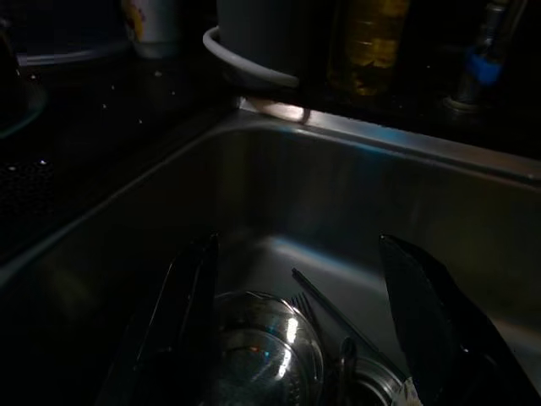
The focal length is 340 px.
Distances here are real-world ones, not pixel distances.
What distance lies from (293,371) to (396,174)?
22.8 centimetres

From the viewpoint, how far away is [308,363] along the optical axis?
0.336m

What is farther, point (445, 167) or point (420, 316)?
point (445, 167)

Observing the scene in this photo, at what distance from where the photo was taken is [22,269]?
231mm

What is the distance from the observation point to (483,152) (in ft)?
1.090

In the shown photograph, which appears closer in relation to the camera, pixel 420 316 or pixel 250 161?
pixel 420 316

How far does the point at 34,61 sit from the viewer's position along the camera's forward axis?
0.434 meters

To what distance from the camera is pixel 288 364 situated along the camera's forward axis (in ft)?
1.132

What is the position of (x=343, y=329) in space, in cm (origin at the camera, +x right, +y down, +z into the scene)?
(8.5, 15.7, 40.7)

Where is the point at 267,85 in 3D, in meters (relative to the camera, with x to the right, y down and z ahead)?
(-0.005, -0.128, 0.392)

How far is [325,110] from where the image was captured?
39.3 cm

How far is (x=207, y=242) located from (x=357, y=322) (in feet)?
1.196

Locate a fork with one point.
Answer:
[306,306]

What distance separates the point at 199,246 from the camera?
0.093 m

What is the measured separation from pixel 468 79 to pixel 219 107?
0.265m

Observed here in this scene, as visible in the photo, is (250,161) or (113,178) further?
(250,161)

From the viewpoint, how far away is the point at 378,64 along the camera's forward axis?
0.392 meters

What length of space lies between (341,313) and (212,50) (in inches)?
13.35
